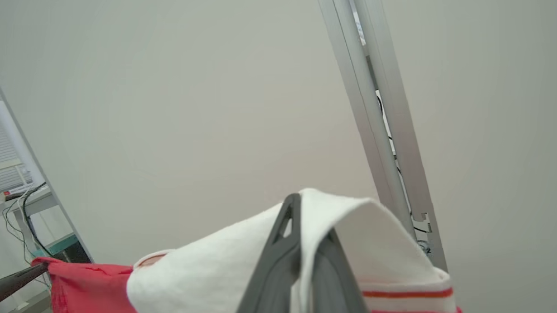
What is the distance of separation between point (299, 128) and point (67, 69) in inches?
21.13

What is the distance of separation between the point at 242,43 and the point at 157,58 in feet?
0.569

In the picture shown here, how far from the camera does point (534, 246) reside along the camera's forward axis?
11.87 inches

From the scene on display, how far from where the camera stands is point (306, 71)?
0.380m

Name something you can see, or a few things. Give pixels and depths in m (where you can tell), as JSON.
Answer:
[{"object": "white sleeve", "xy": [210, 283]}, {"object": "metal post", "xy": [377, 120], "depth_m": 0.358}]

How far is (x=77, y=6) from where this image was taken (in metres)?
0.541

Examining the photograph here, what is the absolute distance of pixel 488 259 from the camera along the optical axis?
33.6 cm

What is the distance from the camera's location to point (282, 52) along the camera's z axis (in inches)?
15.24

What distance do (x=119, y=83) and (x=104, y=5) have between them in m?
0.132

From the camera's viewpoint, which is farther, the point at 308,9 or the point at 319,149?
the point at 319,149

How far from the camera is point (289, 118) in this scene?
1.364ft

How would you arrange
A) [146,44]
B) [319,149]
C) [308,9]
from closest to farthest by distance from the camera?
[308,9], [319,149], [146,44]

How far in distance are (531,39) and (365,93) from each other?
0.579 ft

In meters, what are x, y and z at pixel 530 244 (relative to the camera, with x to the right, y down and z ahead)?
(0.314, 0.109, 0.304)

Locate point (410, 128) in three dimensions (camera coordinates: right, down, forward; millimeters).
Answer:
(168, -36, 340)

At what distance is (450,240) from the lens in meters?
0.356

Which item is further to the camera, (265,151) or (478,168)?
(265,151)

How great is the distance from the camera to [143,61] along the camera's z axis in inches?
20.11
